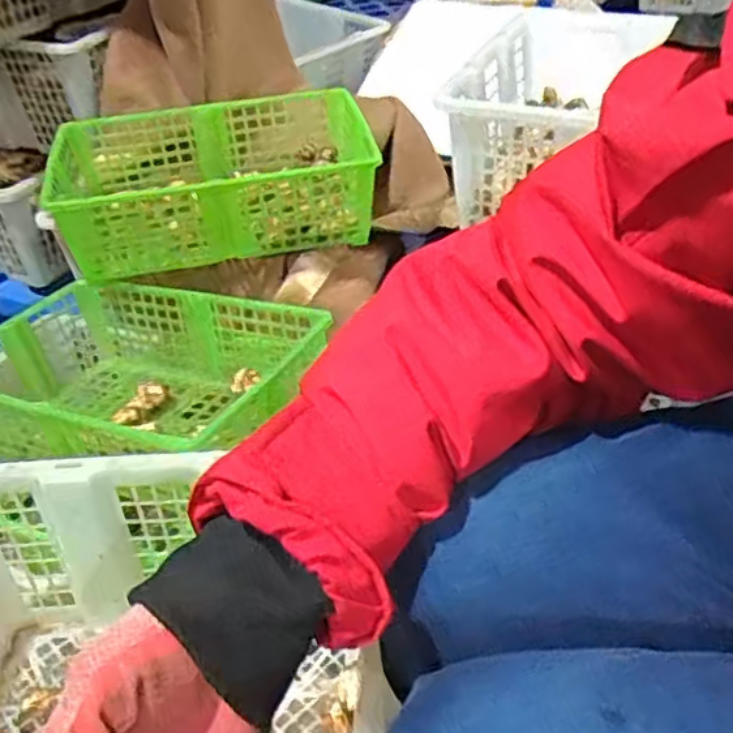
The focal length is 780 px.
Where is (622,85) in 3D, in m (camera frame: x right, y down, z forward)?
(0.111, -0.122, 0.337)

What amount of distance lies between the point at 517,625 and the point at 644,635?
2.18 inches

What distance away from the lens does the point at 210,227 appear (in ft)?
2.612

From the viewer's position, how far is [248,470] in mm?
321

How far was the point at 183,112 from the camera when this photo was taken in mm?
899

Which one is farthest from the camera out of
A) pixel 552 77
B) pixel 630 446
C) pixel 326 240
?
pixel 552 77

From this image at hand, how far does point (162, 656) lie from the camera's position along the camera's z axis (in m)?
0.285

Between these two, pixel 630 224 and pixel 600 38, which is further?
pixel 600 38

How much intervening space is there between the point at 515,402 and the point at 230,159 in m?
0.682

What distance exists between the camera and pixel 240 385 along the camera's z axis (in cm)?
77.0

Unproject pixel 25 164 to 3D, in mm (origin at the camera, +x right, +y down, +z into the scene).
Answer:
(-493, -291, 1124)

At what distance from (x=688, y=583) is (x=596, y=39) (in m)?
1.324

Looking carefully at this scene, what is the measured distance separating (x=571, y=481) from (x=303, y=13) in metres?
1.619

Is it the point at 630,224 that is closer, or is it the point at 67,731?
the point at 67,731

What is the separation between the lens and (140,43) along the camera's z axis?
0.954 meters

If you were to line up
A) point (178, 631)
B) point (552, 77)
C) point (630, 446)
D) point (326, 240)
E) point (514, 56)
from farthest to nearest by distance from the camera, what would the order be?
1. point (552, 77)
2. point (514, 56)
3. point (326, 240)
4. point (630, 446)
5. point (178, 631)

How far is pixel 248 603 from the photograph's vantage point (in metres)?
0.309

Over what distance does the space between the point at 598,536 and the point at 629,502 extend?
0.021 metres

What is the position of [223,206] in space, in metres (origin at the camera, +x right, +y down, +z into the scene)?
(-0.144, -0.161, 0.782)

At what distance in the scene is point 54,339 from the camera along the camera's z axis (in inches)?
32.53

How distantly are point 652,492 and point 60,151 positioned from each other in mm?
756

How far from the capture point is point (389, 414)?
1.121ft

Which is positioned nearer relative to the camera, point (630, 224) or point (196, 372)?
point (630, 224)
